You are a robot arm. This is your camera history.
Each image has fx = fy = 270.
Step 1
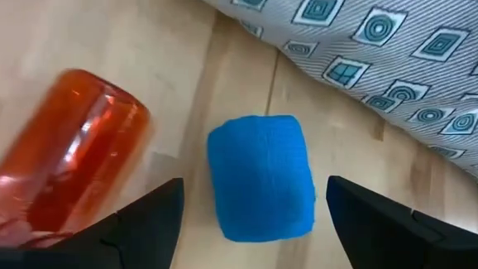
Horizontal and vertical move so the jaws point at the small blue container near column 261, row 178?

It needs 0.0 cm left and 0.3 cm up.

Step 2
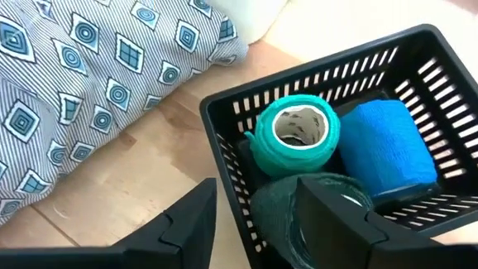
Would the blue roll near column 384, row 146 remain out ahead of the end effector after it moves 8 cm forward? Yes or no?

no

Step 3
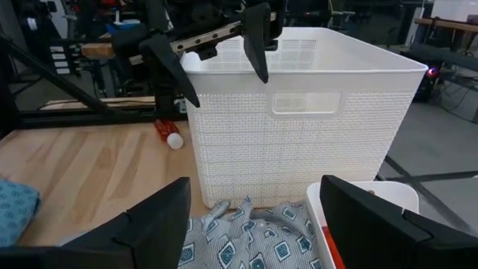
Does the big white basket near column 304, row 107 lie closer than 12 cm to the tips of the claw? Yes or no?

no

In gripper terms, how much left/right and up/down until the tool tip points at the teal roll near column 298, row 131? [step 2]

Roughly 2.8 cm right and 0.5 cm up.

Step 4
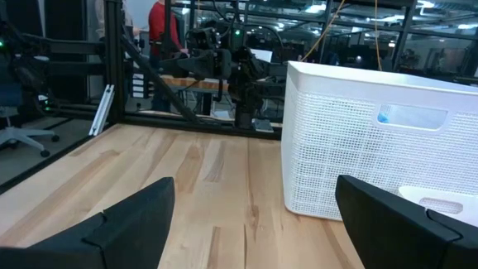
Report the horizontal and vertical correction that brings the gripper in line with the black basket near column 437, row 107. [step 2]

The offset is 12.2 cm right and 1.8 cm up.

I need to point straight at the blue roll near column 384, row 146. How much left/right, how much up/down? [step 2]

Move 7.6 cm right and 0.1 cm up to align with the blue roll near column 384, row 146.

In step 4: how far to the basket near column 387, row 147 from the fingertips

35.8 cm from the fingertips.

